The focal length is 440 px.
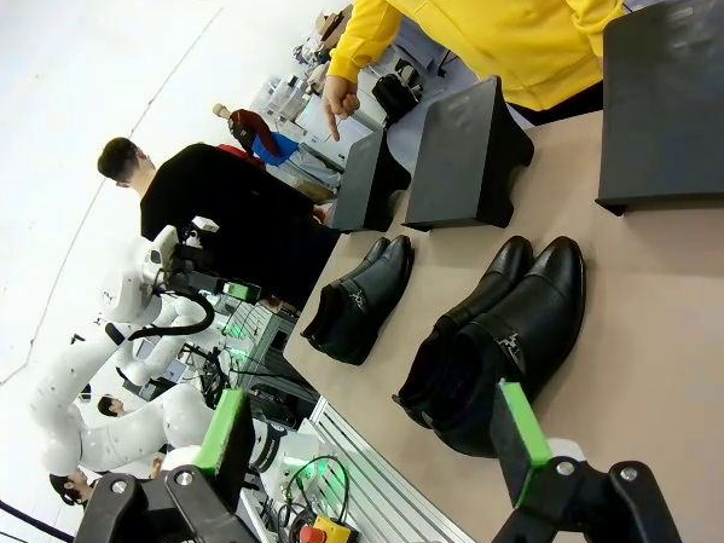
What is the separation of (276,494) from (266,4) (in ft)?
17.29

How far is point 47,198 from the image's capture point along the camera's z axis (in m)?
3.84

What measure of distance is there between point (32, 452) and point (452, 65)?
5.75 meters

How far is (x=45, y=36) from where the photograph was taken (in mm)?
3342

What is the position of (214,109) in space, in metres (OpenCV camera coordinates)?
(-1.575, -1.740, 4.292)

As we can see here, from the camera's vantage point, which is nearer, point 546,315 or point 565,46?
point 546,315

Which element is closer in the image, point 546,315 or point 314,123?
point 546,315

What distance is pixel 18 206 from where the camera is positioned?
3.66 m

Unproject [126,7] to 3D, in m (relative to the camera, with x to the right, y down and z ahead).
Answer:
(-2.614, -2.947, 3.738)

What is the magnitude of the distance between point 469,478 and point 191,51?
5.16 metres

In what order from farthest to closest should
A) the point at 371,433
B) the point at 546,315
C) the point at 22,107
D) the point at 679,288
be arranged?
the point at 22,107, the point at 371,433, the point at 546,315, the point at 679,288

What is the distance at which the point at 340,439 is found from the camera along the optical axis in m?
1.01

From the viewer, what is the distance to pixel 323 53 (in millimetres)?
4122

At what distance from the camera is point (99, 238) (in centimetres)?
426.4

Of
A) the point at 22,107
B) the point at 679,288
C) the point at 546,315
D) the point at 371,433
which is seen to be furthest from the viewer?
the point at 22,107

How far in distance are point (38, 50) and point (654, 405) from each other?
544.3cm

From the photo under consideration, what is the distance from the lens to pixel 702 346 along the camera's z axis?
300 mm

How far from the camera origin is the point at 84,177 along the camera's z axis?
402.6cm

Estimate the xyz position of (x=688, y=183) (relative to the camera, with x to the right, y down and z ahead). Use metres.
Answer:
(0.298, -0.081, 0.315)

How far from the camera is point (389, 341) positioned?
76.7 cm

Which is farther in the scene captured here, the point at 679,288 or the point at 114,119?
the point at 114,119

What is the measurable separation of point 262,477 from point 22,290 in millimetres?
4561

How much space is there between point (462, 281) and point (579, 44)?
20.11 inches
